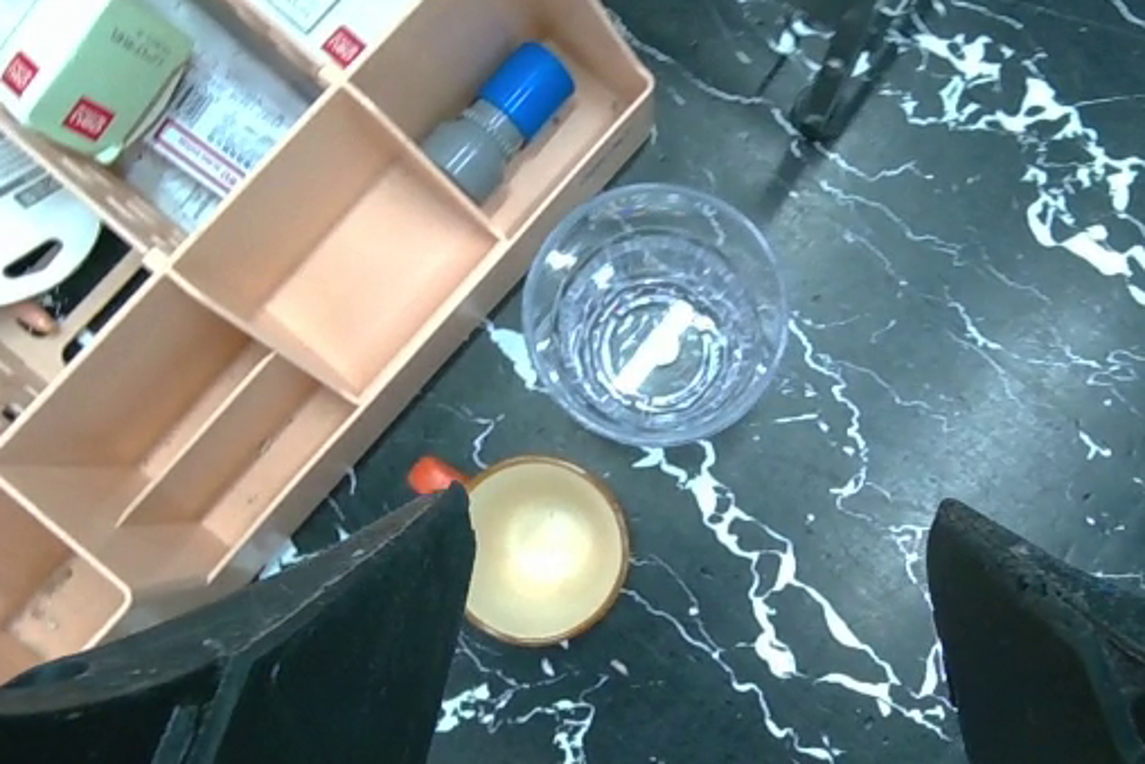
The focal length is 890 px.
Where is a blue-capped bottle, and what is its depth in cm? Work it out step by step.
Pixel: (474, 145)
Edge pixels: (478, 93), (526, 141)
Size in the image = √((526 - 478)² + (141 - 93)²) = 68 px
Actual size ≈ 2.5 cm
Depth = focal length · actual size / size in the image = 890 · 2.5 / 68 = 32.7 cm
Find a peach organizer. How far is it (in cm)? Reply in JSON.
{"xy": [127, 472], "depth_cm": 33.1}
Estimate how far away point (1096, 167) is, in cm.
38.2
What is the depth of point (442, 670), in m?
0.136
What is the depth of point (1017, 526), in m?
0.369
